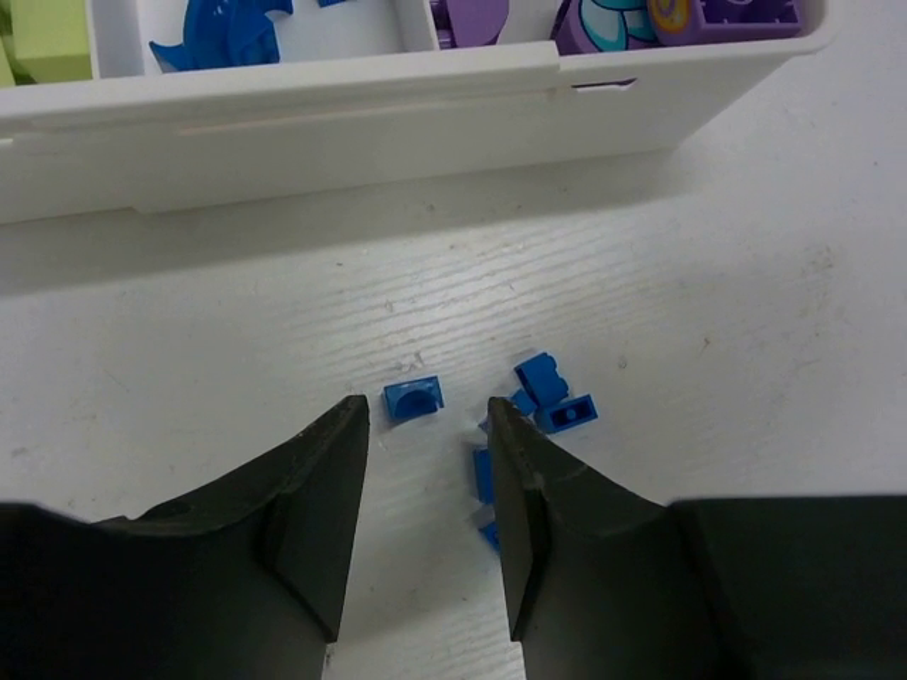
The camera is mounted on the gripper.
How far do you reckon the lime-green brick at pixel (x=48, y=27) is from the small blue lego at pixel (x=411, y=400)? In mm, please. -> 134 mm.
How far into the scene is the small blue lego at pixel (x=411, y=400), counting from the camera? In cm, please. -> 16.4 cm.
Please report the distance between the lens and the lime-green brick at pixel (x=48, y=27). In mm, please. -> 139 mm.
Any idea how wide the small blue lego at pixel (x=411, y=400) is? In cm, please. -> 1.6 cm.
